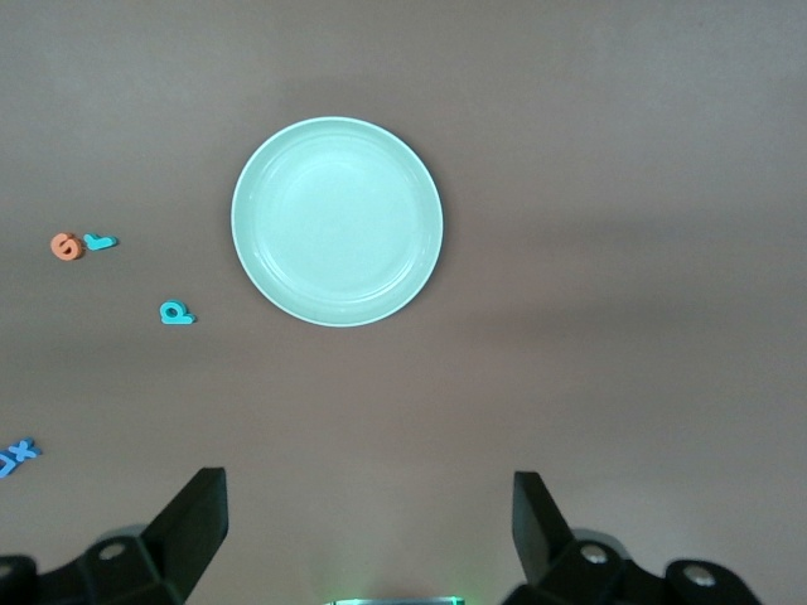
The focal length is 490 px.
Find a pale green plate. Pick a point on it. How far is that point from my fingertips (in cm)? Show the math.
Where the fingertips would meet: at (374, 482), depth: about 16.4 cm
Pale green plate: at (337, 222), depth: about 47.7 cm
Ahead = object depth - fingertip depth = 47.7 - 16.4 = 31.3 cm
Right of the fingertips: about -5.7 cm
Down from the fingertips: about -14.0 cm
Straight-line distance = sqrt(ahead^2 + right^2 + down^2) = sqrt(31.3^2 + (-5.7)^2 + (-14.0)^2) = 34.8 cm
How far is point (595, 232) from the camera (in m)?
0.489
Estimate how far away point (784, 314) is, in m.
0.521
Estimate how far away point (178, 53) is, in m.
0.429
